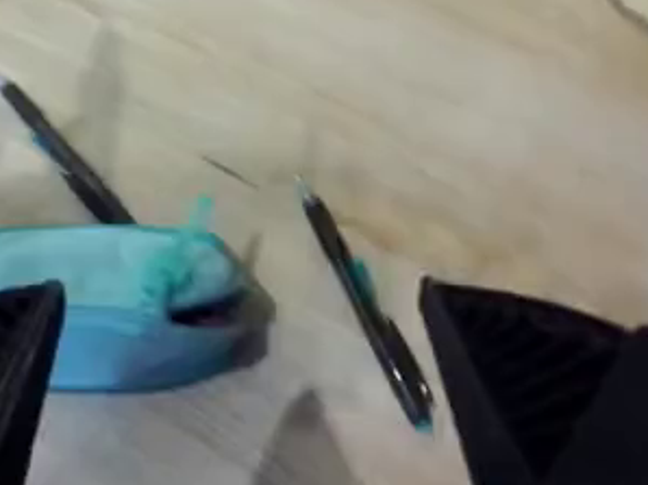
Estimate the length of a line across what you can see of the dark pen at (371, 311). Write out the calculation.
True size ~ 13.6 cm
Opposite edges: (312, 191), (429, 426)
Size in pixels = sqrt((429 - 312)**2 + (426 - 191)**2) = 263 px
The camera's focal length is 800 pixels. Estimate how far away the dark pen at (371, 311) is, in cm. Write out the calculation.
Depth = focal length * true size / size in pixels = 800 * 13.6 / 263 = 41.4 cm
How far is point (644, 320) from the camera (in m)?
0.383
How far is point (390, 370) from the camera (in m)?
0.399
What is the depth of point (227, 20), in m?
0.484
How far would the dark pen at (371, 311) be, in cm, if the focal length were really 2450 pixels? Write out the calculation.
Depth = focal length * true size / size in pixels = 2450 * 13.6 / 263 = 126.7 cm
